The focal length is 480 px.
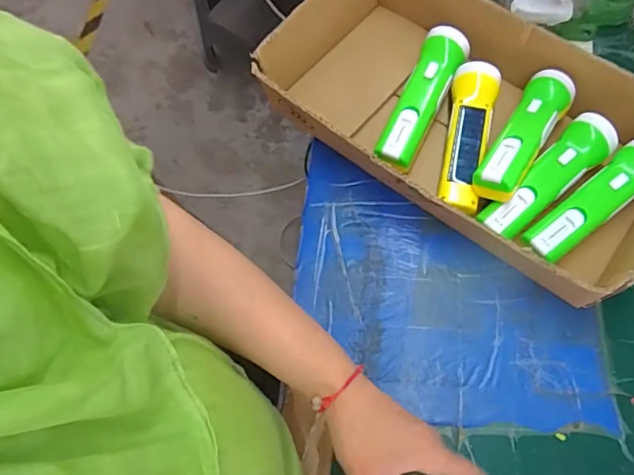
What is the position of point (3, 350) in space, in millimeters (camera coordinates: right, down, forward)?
(-105, 39, 179)

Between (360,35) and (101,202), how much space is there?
49.2 cm

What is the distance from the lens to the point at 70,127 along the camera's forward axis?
22.6 centimetres

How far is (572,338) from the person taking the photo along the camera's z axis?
445mm

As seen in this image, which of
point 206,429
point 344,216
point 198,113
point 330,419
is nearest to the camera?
point 206,429

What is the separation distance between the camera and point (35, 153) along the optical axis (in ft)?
0.664

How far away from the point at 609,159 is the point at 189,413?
0.472 metres

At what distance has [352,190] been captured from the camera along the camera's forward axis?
54.2cm

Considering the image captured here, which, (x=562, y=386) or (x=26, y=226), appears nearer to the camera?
(x=26, y=226)

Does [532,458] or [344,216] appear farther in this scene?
[344,216]

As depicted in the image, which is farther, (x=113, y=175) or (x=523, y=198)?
(x=523, y=198)

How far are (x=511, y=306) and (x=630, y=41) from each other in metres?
0.415

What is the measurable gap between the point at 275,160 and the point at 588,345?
112.9 cm

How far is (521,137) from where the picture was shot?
1.566 feet

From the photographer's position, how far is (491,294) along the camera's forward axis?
47.3cm

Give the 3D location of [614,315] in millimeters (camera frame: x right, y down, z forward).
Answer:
(303, 79, 450)

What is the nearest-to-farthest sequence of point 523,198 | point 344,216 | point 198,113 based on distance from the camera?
point 523,198 < point 344,216 < point 198,113

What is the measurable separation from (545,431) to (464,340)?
111 mm

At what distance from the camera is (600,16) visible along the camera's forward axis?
0.610 m

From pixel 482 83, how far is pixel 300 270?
0.283 meters

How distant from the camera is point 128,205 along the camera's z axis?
230mm

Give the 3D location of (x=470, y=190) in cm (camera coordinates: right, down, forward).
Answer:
(15.9, -4.8, 48.4)

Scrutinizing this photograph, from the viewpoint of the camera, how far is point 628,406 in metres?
0.417
